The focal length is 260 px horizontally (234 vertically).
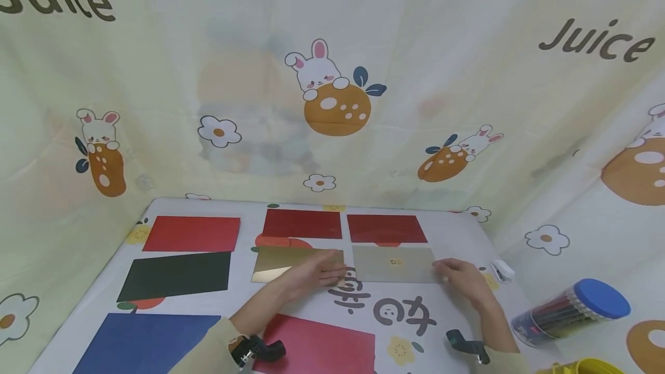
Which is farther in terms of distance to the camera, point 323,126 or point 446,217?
point 446,217

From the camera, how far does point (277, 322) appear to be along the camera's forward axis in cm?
51.9

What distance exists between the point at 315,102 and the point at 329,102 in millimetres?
26

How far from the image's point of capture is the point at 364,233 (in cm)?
74.0

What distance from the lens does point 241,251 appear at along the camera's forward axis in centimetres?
65.2

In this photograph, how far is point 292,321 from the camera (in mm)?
526

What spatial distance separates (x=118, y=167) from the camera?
0.602 m

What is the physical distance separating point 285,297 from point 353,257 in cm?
25.0

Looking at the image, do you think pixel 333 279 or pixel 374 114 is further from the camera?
pixel 333 279

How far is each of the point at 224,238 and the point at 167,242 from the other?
0.135 m

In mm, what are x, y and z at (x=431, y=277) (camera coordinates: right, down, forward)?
(276, 253, 641)

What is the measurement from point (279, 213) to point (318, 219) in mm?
121

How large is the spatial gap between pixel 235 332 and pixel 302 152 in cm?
41.7

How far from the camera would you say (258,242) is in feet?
2.219

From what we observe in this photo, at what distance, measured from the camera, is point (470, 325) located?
0.559m

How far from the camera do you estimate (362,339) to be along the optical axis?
1.693 feet

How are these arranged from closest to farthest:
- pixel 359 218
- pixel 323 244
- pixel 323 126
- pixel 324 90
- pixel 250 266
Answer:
pixel 324 90
pixel 323 126
pixel 250 266
pixel 323 244
pixel 359 218

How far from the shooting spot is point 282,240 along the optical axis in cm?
69.5

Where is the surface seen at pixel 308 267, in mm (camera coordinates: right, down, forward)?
(-25, 172, 489)

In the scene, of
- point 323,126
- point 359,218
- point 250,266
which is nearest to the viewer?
point 323,126

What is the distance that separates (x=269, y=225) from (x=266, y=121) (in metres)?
0.340

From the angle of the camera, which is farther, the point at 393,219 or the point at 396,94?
the point at 393,219

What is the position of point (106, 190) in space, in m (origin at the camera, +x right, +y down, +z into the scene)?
(-0.459, 0.009, 0.544)
